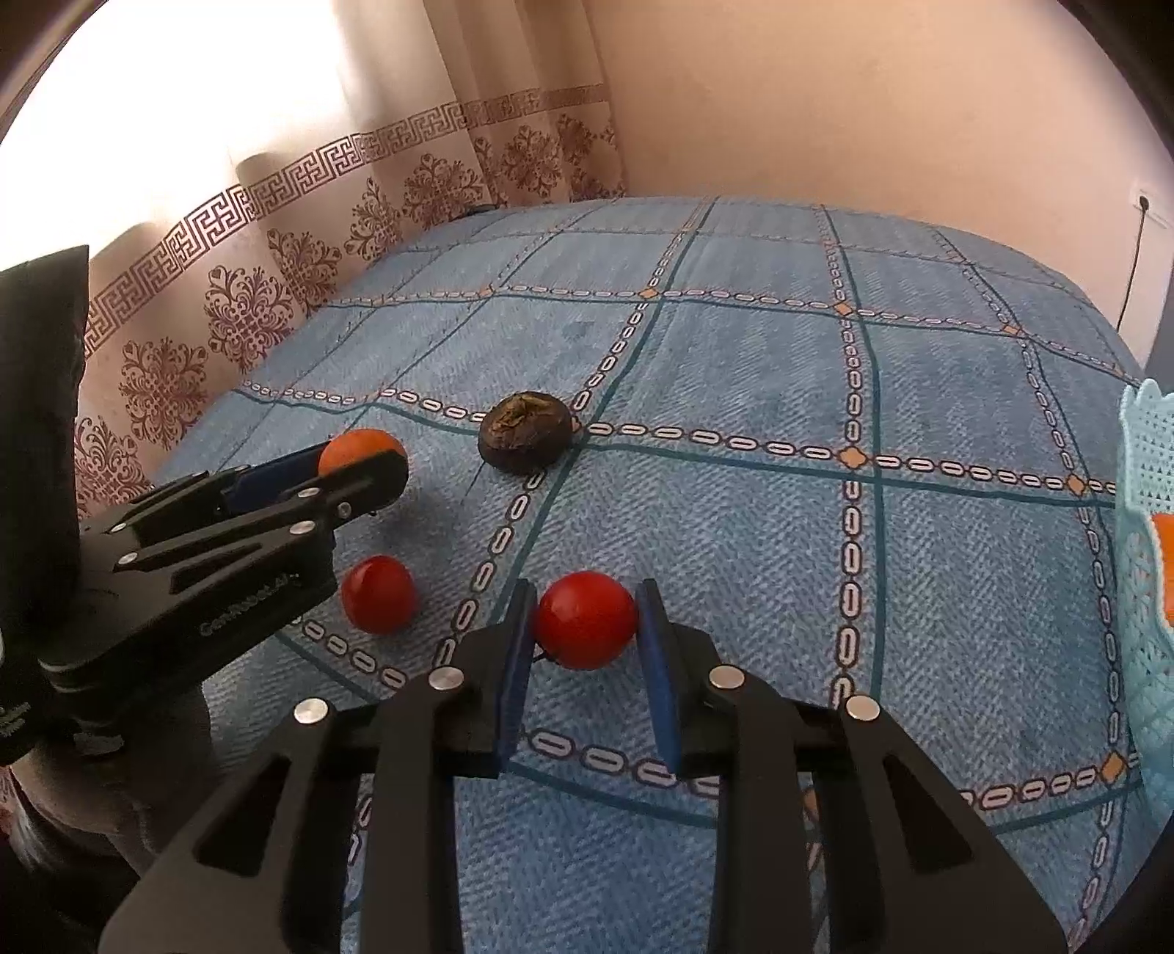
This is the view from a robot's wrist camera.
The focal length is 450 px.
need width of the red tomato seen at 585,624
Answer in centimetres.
2.5 centimetres wide.
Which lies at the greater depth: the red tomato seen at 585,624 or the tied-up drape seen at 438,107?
I think the tied-up drape.
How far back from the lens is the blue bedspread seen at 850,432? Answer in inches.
I'd estimate 6.6 inches.
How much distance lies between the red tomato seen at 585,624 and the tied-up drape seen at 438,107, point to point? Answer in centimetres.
Best guess: 69.8 centimetres.
